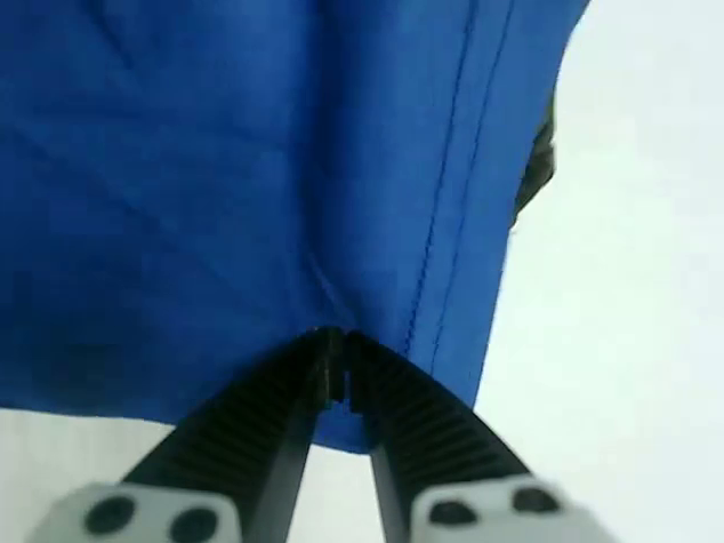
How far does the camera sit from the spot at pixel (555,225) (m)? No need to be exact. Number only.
0.15
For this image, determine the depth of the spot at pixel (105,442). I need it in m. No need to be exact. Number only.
0.17
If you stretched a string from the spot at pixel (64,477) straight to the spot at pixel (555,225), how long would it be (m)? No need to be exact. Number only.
0.18
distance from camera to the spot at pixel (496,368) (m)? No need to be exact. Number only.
0.17
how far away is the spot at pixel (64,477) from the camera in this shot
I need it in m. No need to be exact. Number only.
0.17
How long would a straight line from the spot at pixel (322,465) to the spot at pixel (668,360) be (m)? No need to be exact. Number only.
0.12
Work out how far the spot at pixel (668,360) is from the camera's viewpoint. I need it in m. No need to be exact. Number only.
0.17
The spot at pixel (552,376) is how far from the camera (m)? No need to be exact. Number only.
0.17
